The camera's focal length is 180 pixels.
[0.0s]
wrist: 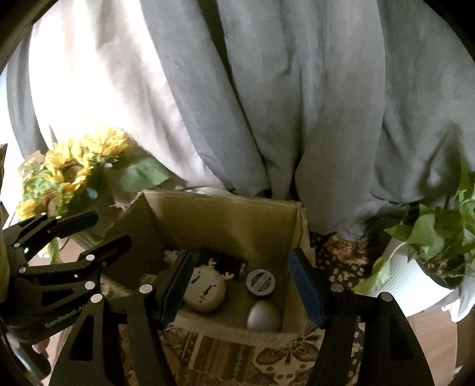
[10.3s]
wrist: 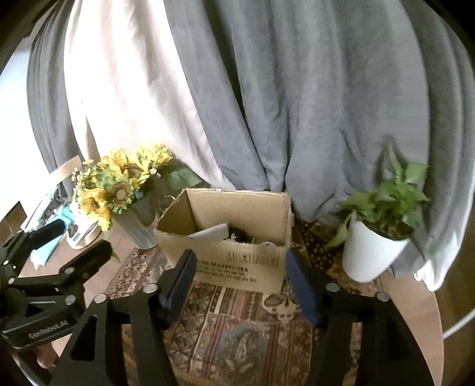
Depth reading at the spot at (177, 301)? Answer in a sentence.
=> The range from the camera to the spot at (177, 301) is 7.4 cm.
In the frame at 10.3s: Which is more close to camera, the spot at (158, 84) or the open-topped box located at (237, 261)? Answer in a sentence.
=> From the camera's viewpoint, the closer of the spot at (158, 84) and the open-topped box located at (237, 261) is the open-topped box located at (237, 261).
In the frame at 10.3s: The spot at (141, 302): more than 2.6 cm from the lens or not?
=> yep
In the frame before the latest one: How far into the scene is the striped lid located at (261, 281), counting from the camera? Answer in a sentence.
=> The distance from the camera to the striped lid located at (261, 281) is 25.3 cm.
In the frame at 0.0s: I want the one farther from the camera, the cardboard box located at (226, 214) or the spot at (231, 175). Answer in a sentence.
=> Seen from the camera, of the cardboard box located at (226, 214) and the spot at (231, 175) the further one is the spot at (231, 175).
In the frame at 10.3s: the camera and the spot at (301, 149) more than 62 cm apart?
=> nope
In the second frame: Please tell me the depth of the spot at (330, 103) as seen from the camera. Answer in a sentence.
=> The spot at (330, 103) lies at roughly 25.2 cm from the camera.
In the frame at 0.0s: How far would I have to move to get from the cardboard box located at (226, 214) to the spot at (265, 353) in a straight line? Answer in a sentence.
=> The straight-line distance between the cardboard box located at (226, 214) and the spot at (265, 353) is 21.0 cm.
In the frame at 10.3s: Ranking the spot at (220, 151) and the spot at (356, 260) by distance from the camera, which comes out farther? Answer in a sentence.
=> Depth comparison of the spot at (220, 151) and the spot at (356, 260): the farther is the spot at (220, 151).
